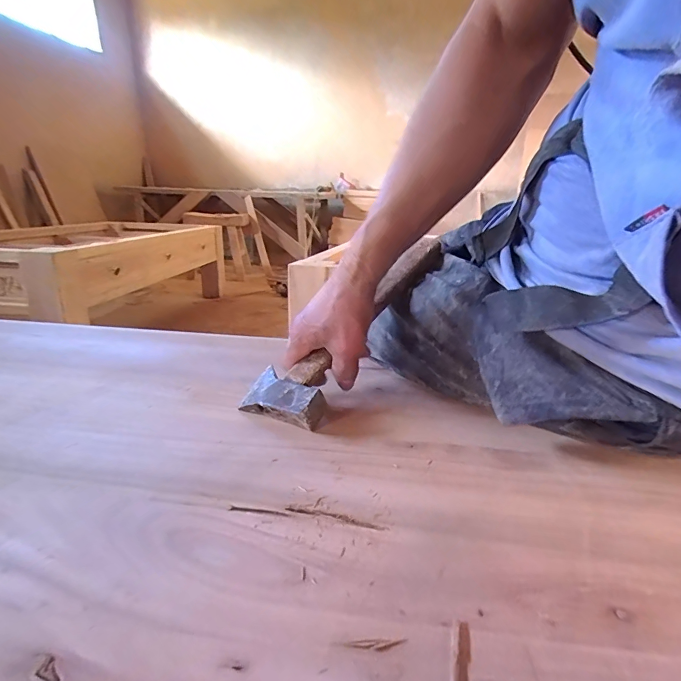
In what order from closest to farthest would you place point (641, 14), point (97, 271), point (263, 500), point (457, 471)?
1. point (641, 14)
2. point (263, 500)
3. point (457, 471)
4. point (97, 271)

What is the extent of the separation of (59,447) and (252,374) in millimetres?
209

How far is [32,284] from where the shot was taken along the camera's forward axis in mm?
1269

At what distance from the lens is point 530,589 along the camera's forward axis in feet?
0.795

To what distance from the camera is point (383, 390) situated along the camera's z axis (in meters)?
0.485

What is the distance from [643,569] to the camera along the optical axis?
0.258m

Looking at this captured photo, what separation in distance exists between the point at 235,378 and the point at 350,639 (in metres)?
0.340

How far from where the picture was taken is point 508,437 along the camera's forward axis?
0.391 metres

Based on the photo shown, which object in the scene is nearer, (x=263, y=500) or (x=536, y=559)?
(x=536, y=559)

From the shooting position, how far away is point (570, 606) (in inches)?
9.14

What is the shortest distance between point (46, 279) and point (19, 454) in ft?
3.779

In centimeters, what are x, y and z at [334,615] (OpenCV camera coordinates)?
(-0.3, 14.7, 22.2)

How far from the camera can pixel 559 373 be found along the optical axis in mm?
328

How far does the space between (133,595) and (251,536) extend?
0.234 ft

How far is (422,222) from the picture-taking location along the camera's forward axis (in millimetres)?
379

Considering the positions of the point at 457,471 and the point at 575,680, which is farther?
the point at 457,471

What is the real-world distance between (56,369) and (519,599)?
53.4 cm

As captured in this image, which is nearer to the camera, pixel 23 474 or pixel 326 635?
pixel 326 635

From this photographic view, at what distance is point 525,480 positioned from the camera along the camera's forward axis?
33.3cm

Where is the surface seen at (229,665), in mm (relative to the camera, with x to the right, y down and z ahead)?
(-53, 154, 198)

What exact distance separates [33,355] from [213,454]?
35.2 cm

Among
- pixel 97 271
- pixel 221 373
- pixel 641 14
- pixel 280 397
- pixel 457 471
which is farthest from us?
pixel 97 271

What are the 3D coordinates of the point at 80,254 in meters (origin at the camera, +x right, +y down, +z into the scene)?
(-0.826, -0.274, 1.319)
